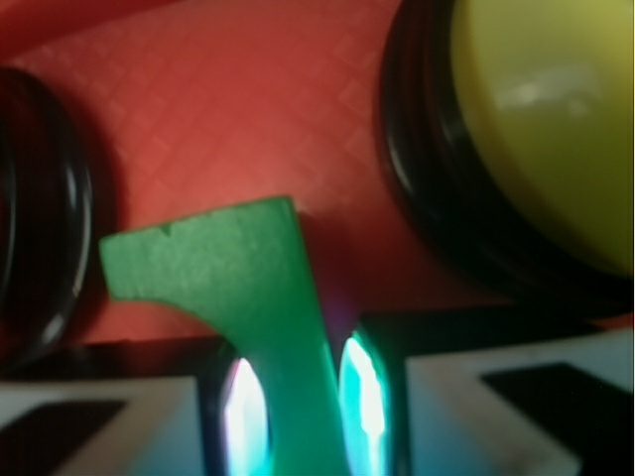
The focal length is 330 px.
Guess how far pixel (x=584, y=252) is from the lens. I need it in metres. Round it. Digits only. 0.04
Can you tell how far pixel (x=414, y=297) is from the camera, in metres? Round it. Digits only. 0.07
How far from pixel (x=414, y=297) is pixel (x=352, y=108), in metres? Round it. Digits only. 0.05
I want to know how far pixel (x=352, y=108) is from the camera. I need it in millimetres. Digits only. 75
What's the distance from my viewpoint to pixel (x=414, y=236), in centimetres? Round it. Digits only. 7
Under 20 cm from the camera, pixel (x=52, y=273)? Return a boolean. True
